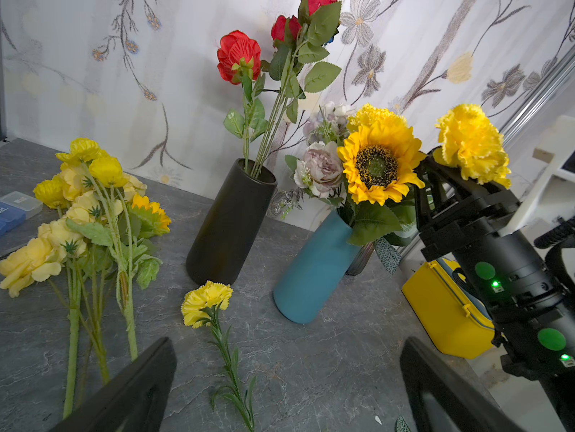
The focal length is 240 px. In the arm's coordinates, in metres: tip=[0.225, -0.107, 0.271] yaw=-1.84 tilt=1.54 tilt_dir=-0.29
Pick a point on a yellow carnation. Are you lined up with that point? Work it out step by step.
Yellow carnation: pixel (470, 144)
Spot straight below the gripper: below the picture
Gap right in the picture ~ 0.134 m
Gap up in the picture ~ 0.166 m
Picture right, in the arm's axes = (cos(yaw), sin(yaw)) = (cos(-1.84), sin(-1.84)) = (-0.266, -0.964)
Picture up, in the arm's axes = (-sin(yaw), cos(yaw)) = (0.964, -0.266)
Move = gap right * picture right + gap up * picture up = 0.134 * (-0.266, -0.964) + 0.166 * (0.964, -0.266) = (0.124, -0.173) m
Target = tip + move = (0.225, -0.107) + (0.124, -0.173) = (0.349, -0.280) m
Length of the move = sqrt(0.124**2 + (-0.173)**2) = 0.213 m
Lined up (within 0.02 m)? 0.213 >= 0.02, so no
